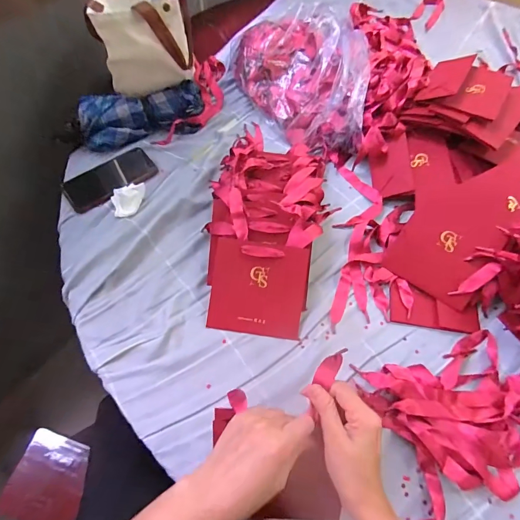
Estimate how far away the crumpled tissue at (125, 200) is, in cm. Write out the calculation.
Endpoints: (110, 198), (144, 198)
Real size ≈ 5.9 cm
Size in the image = 144 − 110 = 34 px
Focal length ≈ 340 px
Depth = focal length × real size ÷ size in the image = 340 × 5.9 ÷ 34 = 59.0 cm
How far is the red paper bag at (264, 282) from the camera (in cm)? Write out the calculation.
Endpoints: (210, 284), (306, 295)
Real size ≈ 14.7 cm
Size in the image = √((306 − 210)² + (295 − 284)²) = 97 px
Depth = focal length × real size ÷ size in the image = 340 × 14.7 ÷ 97 = 51.5 cm
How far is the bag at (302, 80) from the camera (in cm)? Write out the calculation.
Endpoints: (318, 4), (319, 153)
Real size ≈ 30.5 cm
Size in the image = √((319 − 318)² + (153 − 4)²) = 149 px
Depth = focal length × real size ÷ size in the image = 340 × 30.5 ÷ 149 = 69.6 cm
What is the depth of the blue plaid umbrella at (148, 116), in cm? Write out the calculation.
Endpoints: (78, 126), (203, 106)
Real size ≈ 25.0 cm
Size in the image = √((203 − 78)² + (126 − 106)²) = 127 px
Depth = focal length × real size ÷ size in the image = 340 × 25.0 ÷ 127 = 66.9 cm
